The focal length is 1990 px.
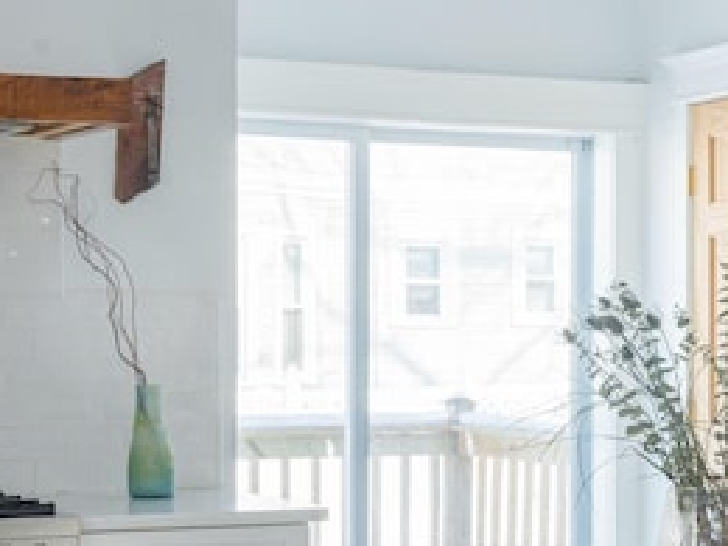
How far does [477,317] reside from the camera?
287 inches

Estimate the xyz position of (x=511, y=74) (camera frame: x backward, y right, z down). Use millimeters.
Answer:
(-7075, 521, -704)

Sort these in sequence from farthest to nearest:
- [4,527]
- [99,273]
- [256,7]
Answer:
[256,7] → [99,273] → [4,527]

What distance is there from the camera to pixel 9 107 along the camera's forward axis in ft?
14.5

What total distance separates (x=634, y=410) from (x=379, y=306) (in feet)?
14.8

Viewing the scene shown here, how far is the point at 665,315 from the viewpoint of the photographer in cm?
716

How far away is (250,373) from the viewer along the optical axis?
6896 mm

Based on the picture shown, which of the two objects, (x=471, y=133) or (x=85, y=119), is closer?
(x=85, y=119)

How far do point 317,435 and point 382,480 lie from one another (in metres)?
0.31

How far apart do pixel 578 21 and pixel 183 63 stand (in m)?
2.45

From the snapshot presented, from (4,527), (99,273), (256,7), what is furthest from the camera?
(256,7)

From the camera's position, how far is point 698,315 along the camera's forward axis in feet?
23.0

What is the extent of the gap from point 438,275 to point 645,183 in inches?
33.0

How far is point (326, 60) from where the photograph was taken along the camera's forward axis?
22.2 feet

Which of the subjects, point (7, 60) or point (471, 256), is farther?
point (471, 256)

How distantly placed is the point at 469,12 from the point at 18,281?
2.59m

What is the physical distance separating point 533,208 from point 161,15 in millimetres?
2576

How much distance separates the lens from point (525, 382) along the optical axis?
7.38 metres

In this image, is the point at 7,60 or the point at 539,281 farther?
the point at 539,281

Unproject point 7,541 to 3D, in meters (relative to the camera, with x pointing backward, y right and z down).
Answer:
(-4.24, -0.75, 0.57)

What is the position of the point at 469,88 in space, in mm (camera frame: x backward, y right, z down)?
(-6965, 367, -643)

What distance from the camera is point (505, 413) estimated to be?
7.33 metres

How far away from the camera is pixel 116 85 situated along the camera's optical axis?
4503mm
